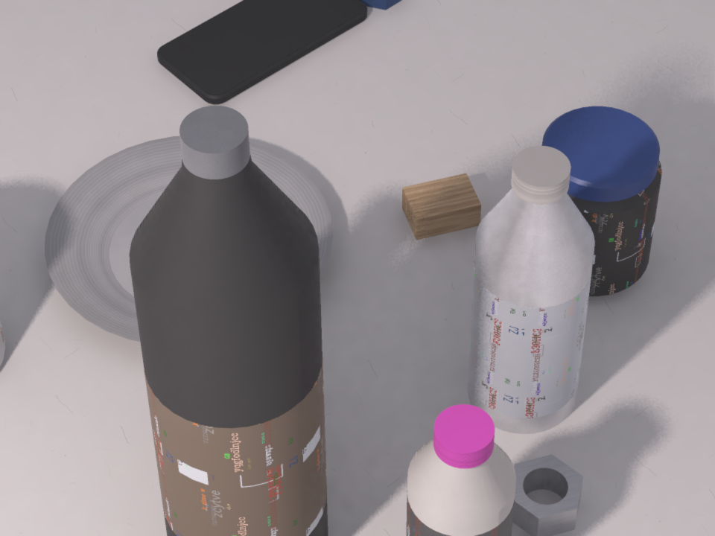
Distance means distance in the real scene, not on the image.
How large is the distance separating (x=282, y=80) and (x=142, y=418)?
296mm

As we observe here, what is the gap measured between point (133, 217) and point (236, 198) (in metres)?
0.387

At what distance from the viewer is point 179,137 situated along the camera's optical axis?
4.218ft

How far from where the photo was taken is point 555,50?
1.364 m

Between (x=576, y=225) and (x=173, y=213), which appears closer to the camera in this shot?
(x=173, y=213)

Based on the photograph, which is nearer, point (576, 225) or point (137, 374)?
point (576, 225)

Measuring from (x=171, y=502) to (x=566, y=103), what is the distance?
444mm

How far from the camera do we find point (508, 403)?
3.695 ft

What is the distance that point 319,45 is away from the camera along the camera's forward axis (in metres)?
1.364

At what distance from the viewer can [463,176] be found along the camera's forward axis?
4.122 ft

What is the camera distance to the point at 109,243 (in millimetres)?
1240

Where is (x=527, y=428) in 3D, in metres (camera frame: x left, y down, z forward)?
(-0.097, 0.092, 1.141)

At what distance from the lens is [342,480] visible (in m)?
1.124

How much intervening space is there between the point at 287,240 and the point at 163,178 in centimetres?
38.4

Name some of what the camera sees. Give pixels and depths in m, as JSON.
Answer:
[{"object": "bottle", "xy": [461, 479], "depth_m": 0.986}]

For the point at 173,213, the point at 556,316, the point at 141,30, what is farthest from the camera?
the point at 141,30

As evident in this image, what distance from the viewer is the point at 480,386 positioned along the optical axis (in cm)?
113.4

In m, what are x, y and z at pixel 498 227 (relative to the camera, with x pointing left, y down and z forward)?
(-0.074, -0.021, 1.051)
